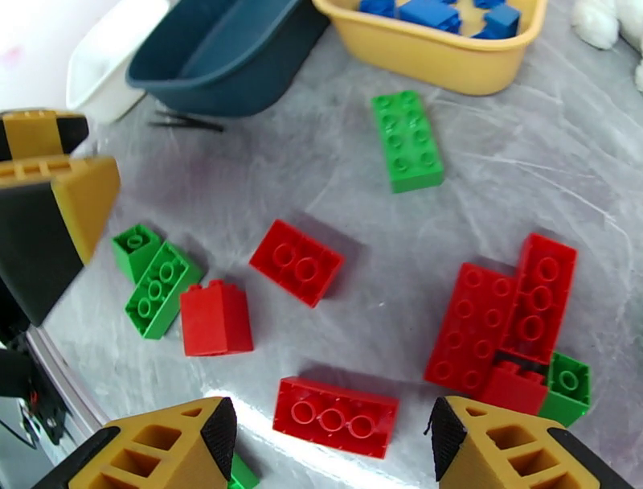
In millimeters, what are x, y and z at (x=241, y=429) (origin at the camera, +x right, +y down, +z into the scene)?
(-57, 118, 191)

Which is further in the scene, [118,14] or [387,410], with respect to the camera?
[118,14]

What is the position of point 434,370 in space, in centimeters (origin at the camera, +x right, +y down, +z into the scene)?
(5.1, 6.0, 15.2)

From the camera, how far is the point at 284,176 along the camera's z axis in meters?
0.23

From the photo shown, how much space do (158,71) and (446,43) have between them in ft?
0.86

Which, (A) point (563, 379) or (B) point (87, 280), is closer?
(A) point (563, 379)

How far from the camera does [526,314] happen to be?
15.1 centimetres

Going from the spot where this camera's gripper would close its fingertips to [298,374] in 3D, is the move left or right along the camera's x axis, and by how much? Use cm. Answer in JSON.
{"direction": "left", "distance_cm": 2.1}

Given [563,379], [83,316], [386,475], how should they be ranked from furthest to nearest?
[83,316], [386,475], [563,379]

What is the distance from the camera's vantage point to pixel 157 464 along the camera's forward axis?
2.05 inches

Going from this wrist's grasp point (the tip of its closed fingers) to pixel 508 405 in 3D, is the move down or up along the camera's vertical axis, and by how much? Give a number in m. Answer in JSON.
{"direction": "down", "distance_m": 0.026}

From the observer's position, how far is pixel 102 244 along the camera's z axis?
0.27 metres

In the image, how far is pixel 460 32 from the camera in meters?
0.22

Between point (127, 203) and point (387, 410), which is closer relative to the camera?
point (387, 410)

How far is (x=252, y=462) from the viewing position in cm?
18.3

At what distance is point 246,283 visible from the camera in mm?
216

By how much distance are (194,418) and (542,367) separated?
0.527 feet

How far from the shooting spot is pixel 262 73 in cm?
20.8

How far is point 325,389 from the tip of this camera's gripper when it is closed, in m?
0.08

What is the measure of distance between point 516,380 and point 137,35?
0.60 metres

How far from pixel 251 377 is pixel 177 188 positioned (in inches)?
6.29

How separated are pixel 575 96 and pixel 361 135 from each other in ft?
0.58

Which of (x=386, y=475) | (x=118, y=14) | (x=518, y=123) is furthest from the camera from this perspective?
(x=118, y=14)

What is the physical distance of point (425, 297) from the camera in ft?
0.61

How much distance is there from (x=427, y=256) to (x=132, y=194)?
0.844 feet

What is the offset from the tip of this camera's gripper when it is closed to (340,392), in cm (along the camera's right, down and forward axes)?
(0.3, 2.7, 7.5)

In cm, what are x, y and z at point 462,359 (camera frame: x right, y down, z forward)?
(6.6, 5.6, 15.2)
